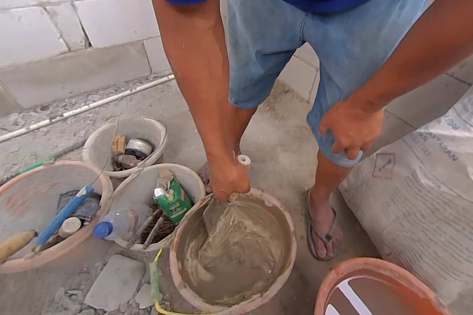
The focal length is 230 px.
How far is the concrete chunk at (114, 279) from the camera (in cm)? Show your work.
Edges: (130, 258), (102, 309)
Physical size across the line of sight: about 15.3 cm
Apparent size = sqrt((130 - 102)^2 + (309 - 258)^2) = 58 px
Distance from the camera = focal length * physical size / apparent size = 230 * 15.3 / 58 = 60.7 cm
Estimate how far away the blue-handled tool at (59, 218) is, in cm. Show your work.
Edges: (92, 184), (32, 251)
Physical size across the line of sight: about 19.4 cm
Apparent size = sqrt((92 - 32)^2 + (251 - 184)^2) = 90 px
Distance from the camera = focal length * physical size / apparent size = 230 * 19.4 / 90 = 49.6 cm
